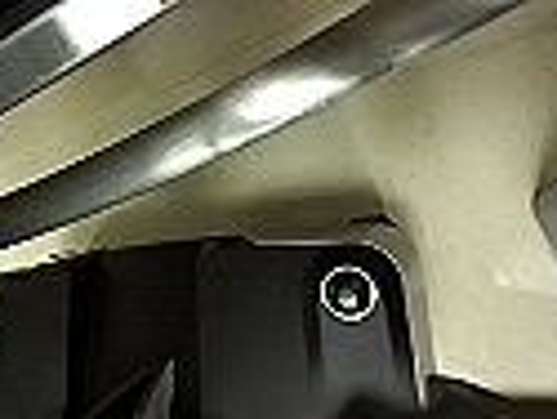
(1) Can you tell how far the spot at pixel (86, 109) is from the camera, in inches? Roughly is fine. Number only.
Solution: 35
(2) What's the depth of the spot at pixel (349, 251) in this frame, in inches? Roughly is fine. Number only.
Solution: 16
(3) Any idea how far the spot at pixel (86, 109) is from the spot at pixel (434, 184), in inches? Roughly is fine. Number only.
Solution: 29
(4) If you measured from the camera, would the spot at pixel (11, 64) or the spot at pixel (554, 78) be closer?
Solution: spot at pixel (11, 64)
(5) From the camera's point of view, is the spot at pixel (434, 184) more than 20 inches away?
Solution: Yes
(6) How far apart, point to point, are the spot at pixel (349, 251) and the spot at pixel (554, 78), in inches? Roughly is fine. Number only.
Solution: 19
